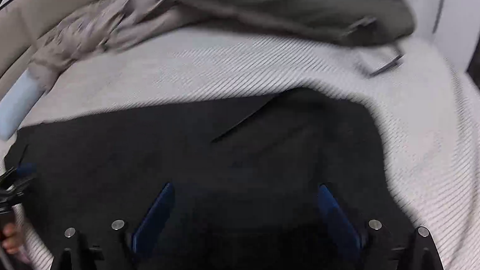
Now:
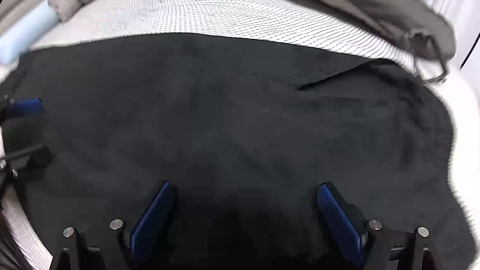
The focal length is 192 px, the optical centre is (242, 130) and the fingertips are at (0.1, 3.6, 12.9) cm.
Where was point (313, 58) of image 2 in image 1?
[233, 105]
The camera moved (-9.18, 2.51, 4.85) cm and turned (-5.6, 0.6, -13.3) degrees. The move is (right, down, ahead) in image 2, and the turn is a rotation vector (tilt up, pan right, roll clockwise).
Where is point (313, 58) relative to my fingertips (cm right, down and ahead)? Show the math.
In image 1: (233, 105)
Lens distortion: too large to triangulate
Depth ≈ 20.2 cm
Right of the camera ≈ 8.4 cm
Down from the camera ≈ -8.4 cm
From the fingertips = (right, down, depth) - fingertips = (8.4, -8.4, 20.2) - (0.1, 3.6, 12.9) = (8.3, -12.0, 7.3) cm
Between the fingers? no
